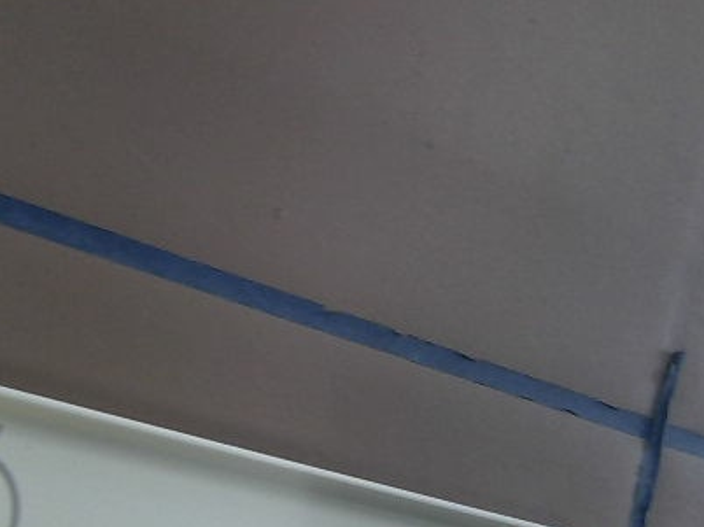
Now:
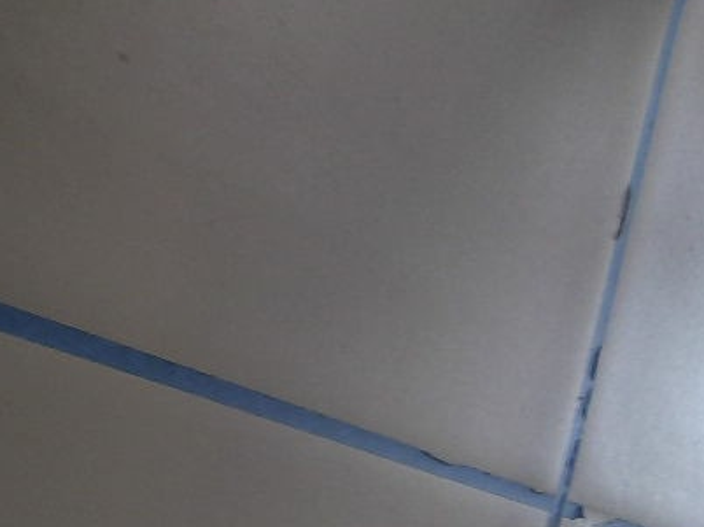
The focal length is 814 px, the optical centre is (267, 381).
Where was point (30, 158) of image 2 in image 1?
out of view
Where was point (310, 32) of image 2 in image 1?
out of view
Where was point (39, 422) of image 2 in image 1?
out of view
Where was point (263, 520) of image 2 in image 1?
out of view
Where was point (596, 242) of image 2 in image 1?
out of view
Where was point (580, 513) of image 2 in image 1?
out of view
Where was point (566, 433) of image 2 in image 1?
out of view
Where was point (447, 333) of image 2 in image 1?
out of view
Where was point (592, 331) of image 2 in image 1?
out of view
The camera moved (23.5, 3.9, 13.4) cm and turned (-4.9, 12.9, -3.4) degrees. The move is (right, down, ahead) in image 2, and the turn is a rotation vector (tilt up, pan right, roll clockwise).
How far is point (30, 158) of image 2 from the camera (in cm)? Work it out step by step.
In image 1: out of view, so can't triangulate
Depth by eye ~ 29.5 cm
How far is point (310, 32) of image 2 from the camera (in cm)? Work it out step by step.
In image 1: out of view, so can't triangulate
Depth by eye ~ 35.9 cm
